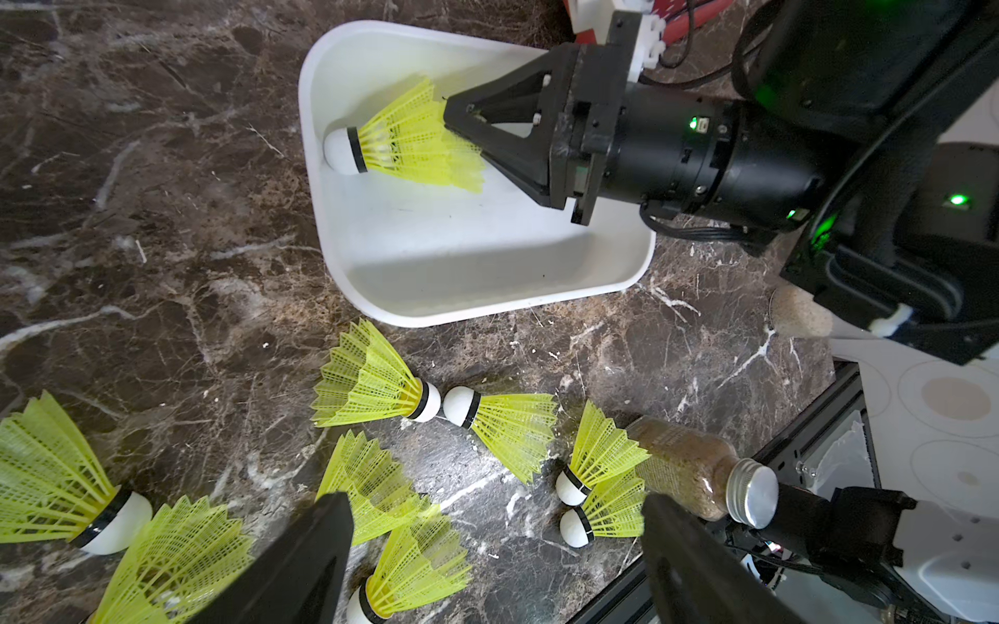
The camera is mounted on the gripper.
Drag the silver lid horizontally toward the nearest side edge of the frame. Which of its sides is at the front, left or right?
right
Suppose two grippers wait at opposite side edges of the image. Which one, left or right, has the longer reach to the silver lid?
left
